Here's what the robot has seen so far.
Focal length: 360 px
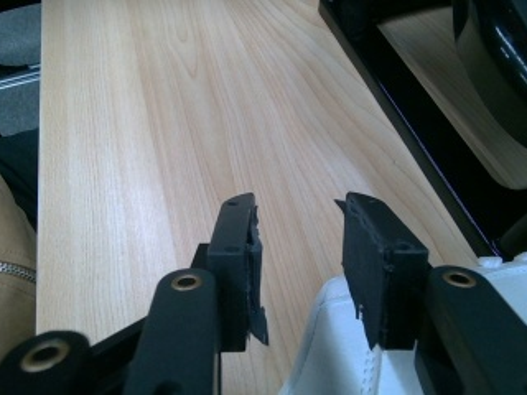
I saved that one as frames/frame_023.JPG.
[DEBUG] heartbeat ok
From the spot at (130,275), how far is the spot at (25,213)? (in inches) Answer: around 6.4 inches
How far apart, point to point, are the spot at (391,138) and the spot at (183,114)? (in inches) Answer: around 6.0 inches
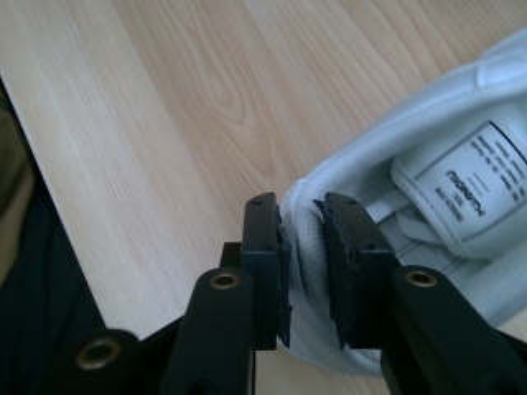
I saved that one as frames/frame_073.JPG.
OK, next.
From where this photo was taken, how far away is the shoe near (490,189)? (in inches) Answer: around 4.8 inches
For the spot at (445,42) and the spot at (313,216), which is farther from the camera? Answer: the spot at (445,42)
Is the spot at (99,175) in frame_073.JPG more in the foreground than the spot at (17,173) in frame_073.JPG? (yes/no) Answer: yes
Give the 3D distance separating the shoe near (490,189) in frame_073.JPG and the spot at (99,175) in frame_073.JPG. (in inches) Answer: around 7.7 inches
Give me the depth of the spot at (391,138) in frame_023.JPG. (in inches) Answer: around 9.6 inches
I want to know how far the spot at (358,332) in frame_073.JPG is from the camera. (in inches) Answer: around 3.1 inches
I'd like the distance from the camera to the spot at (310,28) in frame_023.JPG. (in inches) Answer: around 12.2 inches
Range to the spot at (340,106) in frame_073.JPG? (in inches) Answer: around 8.4 inches
